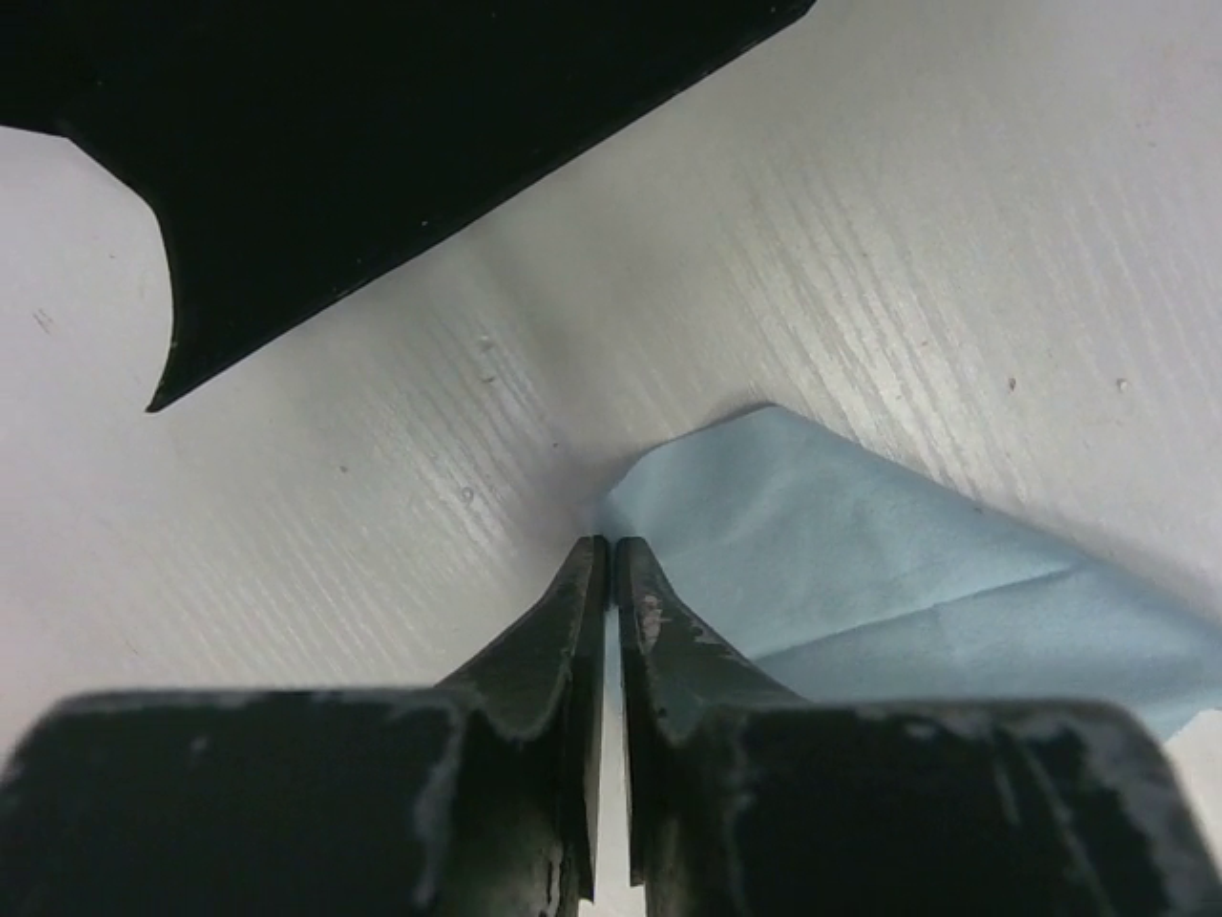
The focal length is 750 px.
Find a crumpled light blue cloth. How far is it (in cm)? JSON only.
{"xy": [898, 554], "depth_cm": 14.7}
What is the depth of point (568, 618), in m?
0.099
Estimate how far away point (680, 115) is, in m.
0.130
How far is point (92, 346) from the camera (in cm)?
14.1
